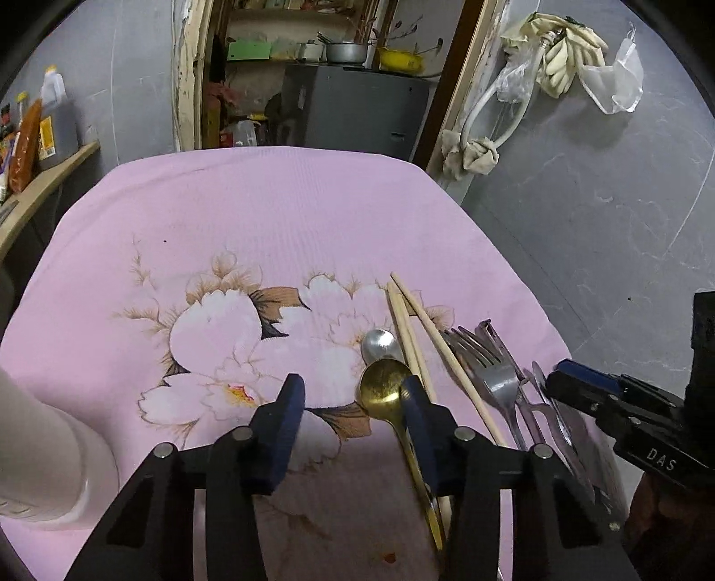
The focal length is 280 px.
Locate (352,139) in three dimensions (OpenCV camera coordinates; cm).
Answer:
(-0.1, -66.8, 92.0)

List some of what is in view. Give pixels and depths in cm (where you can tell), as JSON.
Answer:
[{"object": "gold spoon", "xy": [384, 387], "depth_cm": 11.9}, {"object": "silver spoon", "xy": [380, 344], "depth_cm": 14.6}, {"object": "doorway", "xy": [313, 90], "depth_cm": 70.6}, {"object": "white holder", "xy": [45, 447]}, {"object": "pink flowered cloth", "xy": [268, 215], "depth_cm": 20.3}]

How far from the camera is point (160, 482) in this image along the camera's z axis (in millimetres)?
50

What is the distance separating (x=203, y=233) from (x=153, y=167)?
0.591 ft

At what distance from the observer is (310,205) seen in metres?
0.226

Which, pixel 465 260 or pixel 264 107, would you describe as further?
pixel 264 107

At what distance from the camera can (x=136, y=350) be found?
113 mm

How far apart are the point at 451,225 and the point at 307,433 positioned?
0.808 feet

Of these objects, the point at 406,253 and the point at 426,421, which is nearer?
the point at 426,421

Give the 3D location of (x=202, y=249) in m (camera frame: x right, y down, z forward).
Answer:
(-0.102, -0.042, 0.164)

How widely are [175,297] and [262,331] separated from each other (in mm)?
59

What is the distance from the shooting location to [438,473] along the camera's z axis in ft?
0.212

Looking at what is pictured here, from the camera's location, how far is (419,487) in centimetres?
10.0

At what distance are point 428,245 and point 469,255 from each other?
4.4 cm

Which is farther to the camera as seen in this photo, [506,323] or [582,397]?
[506,323]

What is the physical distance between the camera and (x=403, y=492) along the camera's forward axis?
0.098 metres

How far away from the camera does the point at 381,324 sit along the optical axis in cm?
16.2

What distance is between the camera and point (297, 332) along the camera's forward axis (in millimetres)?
143
